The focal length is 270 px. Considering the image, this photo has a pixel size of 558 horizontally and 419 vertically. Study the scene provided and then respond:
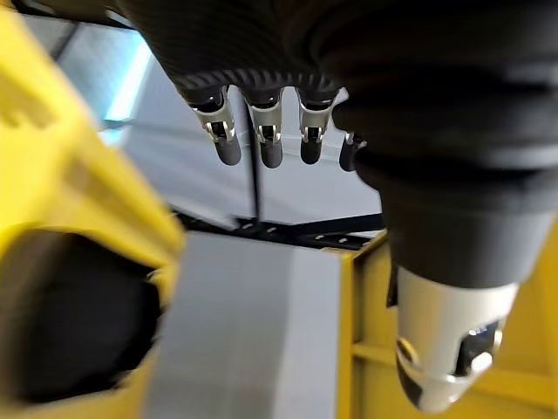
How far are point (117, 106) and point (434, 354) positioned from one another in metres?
1.239

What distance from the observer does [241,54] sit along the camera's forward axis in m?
0.072

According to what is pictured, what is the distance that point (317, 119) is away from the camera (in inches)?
6.56

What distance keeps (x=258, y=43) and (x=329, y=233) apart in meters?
0.512

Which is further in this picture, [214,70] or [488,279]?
[214,70]

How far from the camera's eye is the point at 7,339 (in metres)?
0.172

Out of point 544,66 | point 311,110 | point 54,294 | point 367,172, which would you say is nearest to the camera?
point 544,66

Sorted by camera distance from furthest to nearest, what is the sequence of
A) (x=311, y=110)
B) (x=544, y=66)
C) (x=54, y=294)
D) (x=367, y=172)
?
1. (x=54, y=294)
2. (x=311, y=110)
3. (x=367, y=172)
4. (x=544, y=66)

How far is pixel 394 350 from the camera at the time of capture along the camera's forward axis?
357 millimetres

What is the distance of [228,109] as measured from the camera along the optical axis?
0.470ft

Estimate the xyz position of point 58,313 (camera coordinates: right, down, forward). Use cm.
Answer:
(-17.0, 6.7, 20.5)

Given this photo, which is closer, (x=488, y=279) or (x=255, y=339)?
(x=488, y=279)

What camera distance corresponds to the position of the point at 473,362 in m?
0.064

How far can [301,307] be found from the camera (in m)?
0.807

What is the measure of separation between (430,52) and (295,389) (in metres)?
0.845

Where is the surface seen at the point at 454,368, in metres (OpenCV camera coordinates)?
(0.041, 0.035, 0.066)

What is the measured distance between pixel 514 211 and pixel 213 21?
0.074 meters

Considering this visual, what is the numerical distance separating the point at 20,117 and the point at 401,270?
0.259 meters

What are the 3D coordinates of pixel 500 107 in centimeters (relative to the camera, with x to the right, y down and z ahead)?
(3.4, -1.9, 4.4)

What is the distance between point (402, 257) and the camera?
6.5cm

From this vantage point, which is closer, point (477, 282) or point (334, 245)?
point (477, 282)

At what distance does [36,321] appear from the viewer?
0.189 metres

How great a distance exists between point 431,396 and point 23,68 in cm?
28.8
